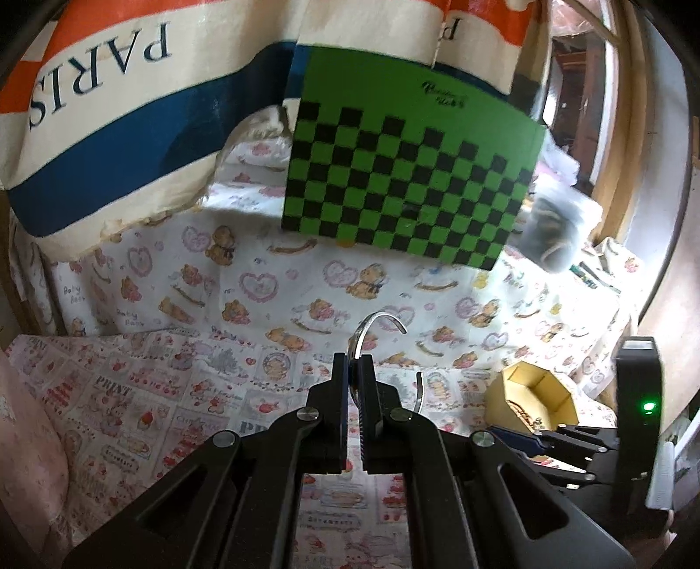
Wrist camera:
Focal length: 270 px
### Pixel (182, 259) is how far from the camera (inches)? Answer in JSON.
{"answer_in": 8.4}

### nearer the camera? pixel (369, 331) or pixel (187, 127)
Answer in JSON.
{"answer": "pixel (187, 127)"}

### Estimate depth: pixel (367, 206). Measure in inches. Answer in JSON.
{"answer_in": 6.8}

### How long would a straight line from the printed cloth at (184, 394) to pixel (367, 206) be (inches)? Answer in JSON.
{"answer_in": 8.6}

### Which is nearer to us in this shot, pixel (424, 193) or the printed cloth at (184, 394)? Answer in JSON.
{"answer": "pixel (424, 193)"}

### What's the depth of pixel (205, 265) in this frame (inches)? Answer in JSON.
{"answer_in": 8.6}

